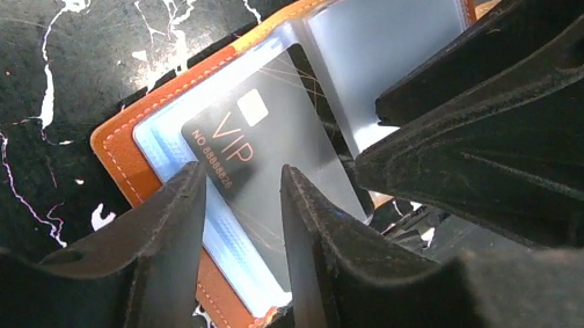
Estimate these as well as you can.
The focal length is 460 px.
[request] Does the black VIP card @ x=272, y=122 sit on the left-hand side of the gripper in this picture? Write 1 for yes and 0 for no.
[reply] 0
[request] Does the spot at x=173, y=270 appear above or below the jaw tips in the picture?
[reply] below
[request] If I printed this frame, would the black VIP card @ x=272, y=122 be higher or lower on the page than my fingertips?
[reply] higher
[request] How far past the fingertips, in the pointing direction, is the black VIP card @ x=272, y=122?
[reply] about 2.5 cm
